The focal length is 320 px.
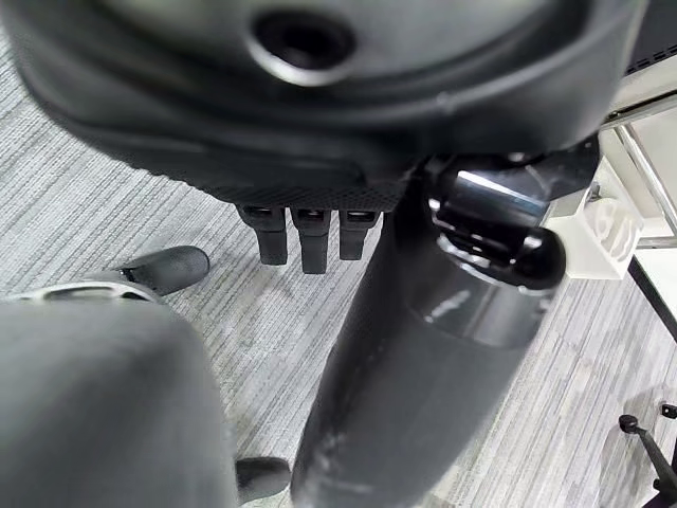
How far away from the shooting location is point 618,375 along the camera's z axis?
1.114m

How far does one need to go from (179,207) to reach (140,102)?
0.595 meters

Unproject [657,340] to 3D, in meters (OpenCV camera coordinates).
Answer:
(1.137, 0.278, 1.209)

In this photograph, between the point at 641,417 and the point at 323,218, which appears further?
the point at 641,417

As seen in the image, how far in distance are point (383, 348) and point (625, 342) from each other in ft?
4.707

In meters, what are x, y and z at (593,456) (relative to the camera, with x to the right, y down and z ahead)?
(0.797, 0.636, 1.073)

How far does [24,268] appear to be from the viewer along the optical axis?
19.22 inches

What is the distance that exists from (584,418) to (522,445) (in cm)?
29.6

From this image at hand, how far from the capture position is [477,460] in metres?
0.843

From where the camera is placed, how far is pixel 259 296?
632 millimetres

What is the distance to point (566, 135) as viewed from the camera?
51 millimetres

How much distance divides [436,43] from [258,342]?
64.9cm

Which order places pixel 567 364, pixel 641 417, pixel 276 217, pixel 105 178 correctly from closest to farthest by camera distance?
pixel 276 217, pixel 105 178, pixel 567 364, pixel 641 417

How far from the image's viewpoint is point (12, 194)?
48.0cm

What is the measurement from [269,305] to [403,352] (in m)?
0.608

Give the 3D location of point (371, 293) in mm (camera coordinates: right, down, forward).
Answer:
(4, 6, 70)

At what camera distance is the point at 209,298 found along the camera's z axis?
1.951 ft

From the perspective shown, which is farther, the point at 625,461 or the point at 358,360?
the point at 625,461

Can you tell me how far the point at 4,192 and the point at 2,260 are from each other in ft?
0.341

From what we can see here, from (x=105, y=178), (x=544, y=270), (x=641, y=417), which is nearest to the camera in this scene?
(x=544, y=270)

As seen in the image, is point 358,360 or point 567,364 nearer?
point 358,360

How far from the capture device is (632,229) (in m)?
0.877

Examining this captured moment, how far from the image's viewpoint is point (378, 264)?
0.070 metres
